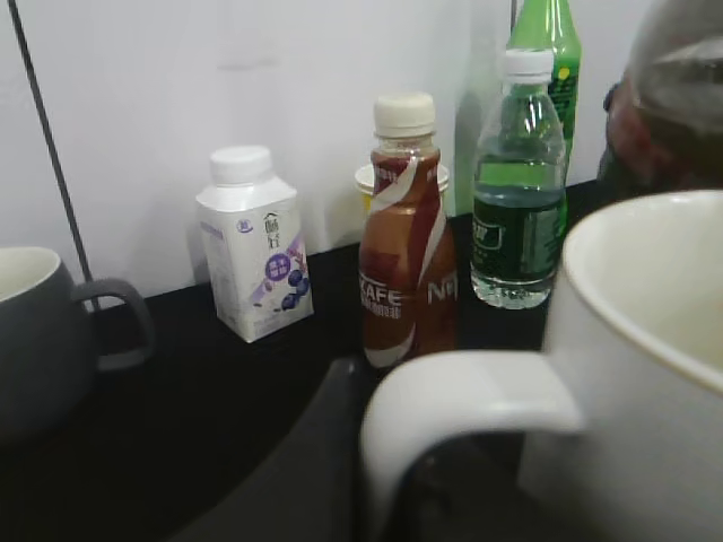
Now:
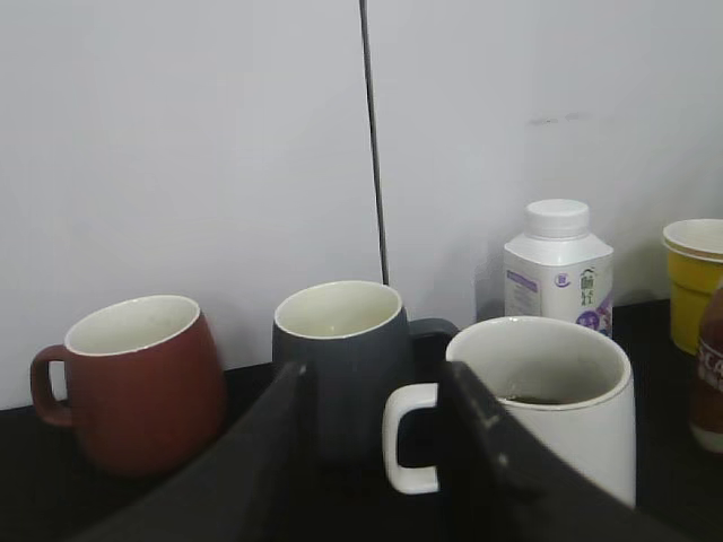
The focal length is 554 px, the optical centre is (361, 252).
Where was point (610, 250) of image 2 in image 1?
[293, 192]
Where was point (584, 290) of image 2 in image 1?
[270, 234]
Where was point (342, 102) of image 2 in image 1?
out of view
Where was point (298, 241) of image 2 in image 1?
out of view
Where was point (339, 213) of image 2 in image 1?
[1, 172]
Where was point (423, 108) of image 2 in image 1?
[89, 48]
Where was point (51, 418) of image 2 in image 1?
out of view
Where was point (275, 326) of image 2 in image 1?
out of view
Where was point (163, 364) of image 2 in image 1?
out of view
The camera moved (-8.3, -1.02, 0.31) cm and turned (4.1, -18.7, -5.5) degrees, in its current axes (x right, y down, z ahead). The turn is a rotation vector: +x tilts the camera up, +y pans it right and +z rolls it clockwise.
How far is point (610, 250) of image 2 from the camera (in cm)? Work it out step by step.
In image 1: (293, 192)
Lens distortion: small
Corrected for the turn = (293, 192) rotated by (-4.1, 18.7, 5.5) degrees = (480, 234)
Shift in x = 480 - 610 = -130 px
Pixels from centre = 480 - 361 = 119 px
Depth = (focal length * move right - pixels from centre * move ahead) / shift = (554 * (-8.3) - 119 * 0.31) / (-130) = (-4598.2 - 36.89) / (-130) = -4635.09 / (-130) = 35.7 cm
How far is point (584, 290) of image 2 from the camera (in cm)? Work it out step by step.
In image 1: (270, 234)
Lens distortion: small
Corrected for the turn = (270, 234) rotated by (-4.1, 18.7, 5.5) degrees = (452, 274)
Shift in x = 452 - 584 = -132 px
Pixels from centre = 452 - 361 = 91 px
Depth = (focal length * move right - pixels from centre * move ahead) / shift = (554 * (-8.3) - 91 * 0.31) / (-132) = (-4598.2 - 28.21) / (-132) = -4626.41 / (-132) = 35.0 cm
